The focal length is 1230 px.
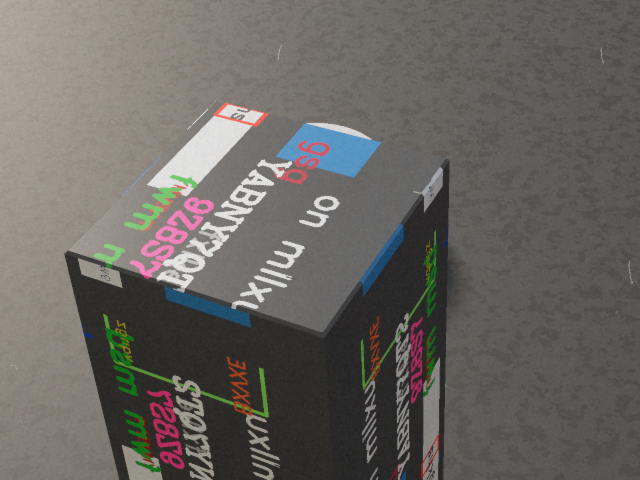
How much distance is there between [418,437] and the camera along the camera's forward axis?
38.0 centimetres

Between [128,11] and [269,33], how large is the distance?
0.102 metres

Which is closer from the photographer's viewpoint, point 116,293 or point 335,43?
point 116,293

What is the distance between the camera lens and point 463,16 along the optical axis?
79.1cm

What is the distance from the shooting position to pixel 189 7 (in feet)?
2.685

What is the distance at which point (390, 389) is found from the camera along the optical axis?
1.119ft

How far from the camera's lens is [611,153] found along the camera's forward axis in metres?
0.672

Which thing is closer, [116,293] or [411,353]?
[116,293]

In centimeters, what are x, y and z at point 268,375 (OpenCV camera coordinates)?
(-1.3, 3.3, 30.4)

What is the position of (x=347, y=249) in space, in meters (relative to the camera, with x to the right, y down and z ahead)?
(0.007, 0.002, 0.307)

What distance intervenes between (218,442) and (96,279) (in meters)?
0.057

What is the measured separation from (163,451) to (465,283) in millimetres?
277

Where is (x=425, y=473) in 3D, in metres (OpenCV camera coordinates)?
(0.034, 0.075, 0.399)

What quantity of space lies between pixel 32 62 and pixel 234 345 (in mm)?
517

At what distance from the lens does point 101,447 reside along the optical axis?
530 mm

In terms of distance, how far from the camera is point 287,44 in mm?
776

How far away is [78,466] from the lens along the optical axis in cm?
52.3

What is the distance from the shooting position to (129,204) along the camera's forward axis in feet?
1.069

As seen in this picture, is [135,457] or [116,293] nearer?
[116,293]

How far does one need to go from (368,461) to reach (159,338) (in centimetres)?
7.0

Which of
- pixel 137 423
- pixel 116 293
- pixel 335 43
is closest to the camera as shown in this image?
pixel 116 293

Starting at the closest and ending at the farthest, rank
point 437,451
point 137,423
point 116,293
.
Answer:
point 116,293 → point 137,423 → point 437,451

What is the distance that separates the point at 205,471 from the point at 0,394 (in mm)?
240
